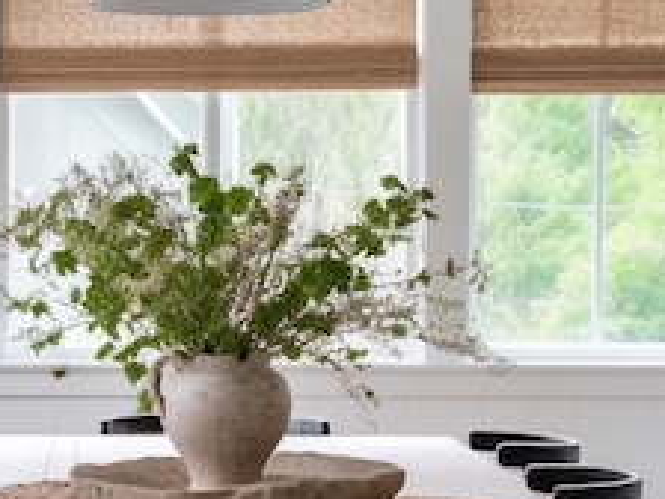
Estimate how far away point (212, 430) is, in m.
3.89
